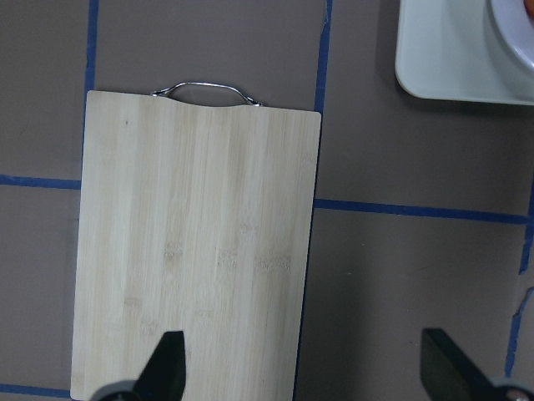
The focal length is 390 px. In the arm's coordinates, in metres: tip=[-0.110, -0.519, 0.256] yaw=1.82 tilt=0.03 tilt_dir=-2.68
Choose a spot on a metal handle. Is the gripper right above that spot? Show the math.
Metal handle: pixel (168, 91)
Spot straight below the gripper: (282, 237)
Error right in the image ≈ -0.117 m
Error up in the image ≈ 0.152 m
Image right, in the arm's axes = (cos(yaw), sin(yaw)) = (cos(1.82), sin(1.82)) = (-0.247, 0.969)
Image up, in the arm's axes = (-sin(yaw), cos(yaw)) = (-0.969, -0.247)
Move = error right × image right + error up × image up = -0.117 × (-0.247, 0.969) + 0.152 × (-0.969, -0.247) = (-0.118, -0.151) m
Target = tip + move = (-0.110, -0.519) + (-0.118, -0.151) = (-0.228, -0.670) m
Distance to move = √((-0.118)² + (-0.151)²) = 0.192 m
Lined up (within 0.02 m)? 0.192 ≥ 0.02, so no
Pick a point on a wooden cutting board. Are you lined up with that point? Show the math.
Wooden cutting board: pixel (195, 206)
Spot straight below the gripper: (282, 237)
Error right in the image ≈ -0.090 m
Error up in the image ≈ 0.033 m
Image right, in the arm's axes = (cos(yaw), sin(yaw)) = (cos(1.82), sin(1.82)) = (-0.247, 0.969)
Image up, in the arm's axes = (-sin(yaw), cos(yaw)) = (-0.969, -0.247)
Move = error right × image right + error up × image up = -0.090 × (-0.247, 0.969) + 0.033 × (-0.969, -0.247) = (-0.010, -0.095) m
Target = tip + move = (-0.110, -0.519) + (-0.010, -0.095) = (-0.120, -0.614) m
Distance to move = √((-0.010)² + (-0.095)²) = 0.096 m
Lined up (within 0.02 m)? 0.096 ≥ 0.02, so no
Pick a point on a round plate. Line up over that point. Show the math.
Round plate: pixel (514, 22)
Spot straight below the gripper: (282, 237)
Error right in the image ≈ 0.234 m
Error up in the image ≈ 0.217 m
Image right, in the arm's axes = (cos(yaw), sin(yaw)) = (cos(1.82), sin(1.82)) = (-0.247, 0.969)
Image up, in the arm's axes = (-sin(yaw), cos(yaw)) = (-0.969, -0.247)
Move = error right × image right + error up × image up = 0.234 × (-0.247, 0.969) + 0.217 × (-0.969, -0.247) = (-0.268, 0.173) m
Target = tip + move = (-0.110, -0.519) + (-0.268, 0.173) = (-0.378, -0.346) m
Distance to move = √((-0.268)² + 0.173²) = 0.319 m
Lined up before the move (within 0.02 m)? 0.319 ≥ 0.02, so no
